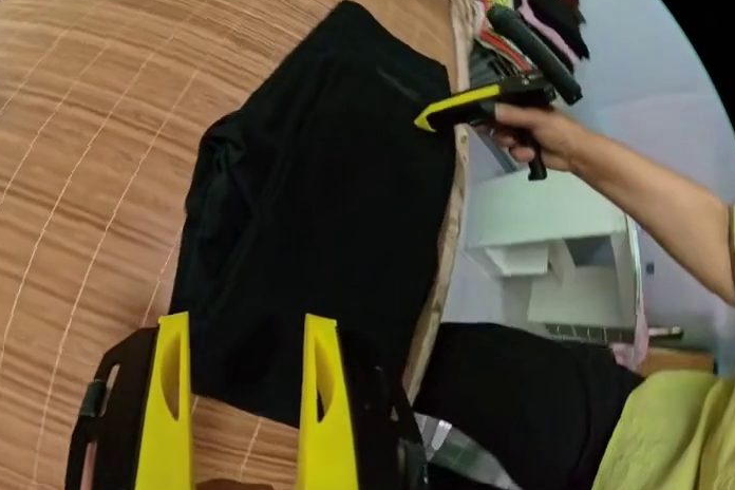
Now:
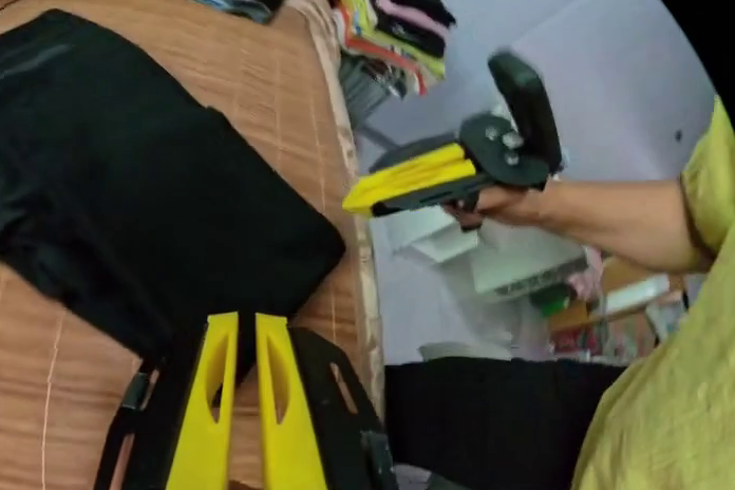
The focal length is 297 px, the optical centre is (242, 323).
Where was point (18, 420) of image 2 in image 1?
[133, 269]
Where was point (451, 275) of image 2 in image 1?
[510, 291]
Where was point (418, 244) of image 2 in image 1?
[491, 250]
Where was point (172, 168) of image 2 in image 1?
[317, 98]
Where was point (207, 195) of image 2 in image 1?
[342, 131]
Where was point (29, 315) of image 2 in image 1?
[166, 182]
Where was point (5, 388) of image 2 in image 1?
[128, 238]
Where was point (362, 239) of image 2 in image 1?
[454, 217]
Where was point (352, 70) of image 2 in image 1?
[480, 60]
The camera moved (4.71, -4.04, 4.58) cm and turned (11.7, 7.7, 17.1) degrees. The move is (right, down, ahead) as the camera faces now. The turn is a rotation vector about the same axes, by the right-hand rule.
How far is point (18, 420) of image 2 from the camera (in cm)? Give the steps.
In image 1: (133, 269)
Lens distortion: too large to triangulate
Depth by eye ≈ 18.8 cm
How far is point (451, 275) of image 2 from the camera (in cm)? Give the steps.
In image 1: (510, 291)
Lens distortion: too large to triangulate
Depth by eye ≈ 155.9 cm
